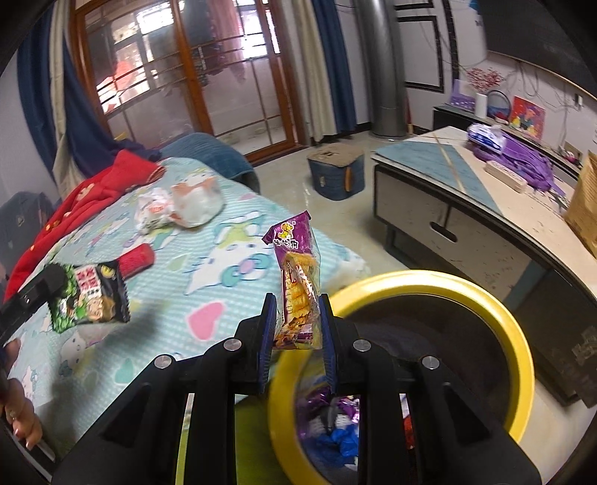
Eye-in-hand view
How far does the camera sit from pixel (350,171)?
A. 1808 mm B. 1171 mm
B.
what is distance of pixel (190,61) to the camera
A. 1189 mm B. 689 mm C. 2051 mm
A.
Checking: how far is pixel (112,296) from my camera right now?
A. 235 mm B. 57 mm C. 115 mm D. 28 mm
C.
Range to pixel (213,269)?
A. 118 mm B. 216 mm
B.
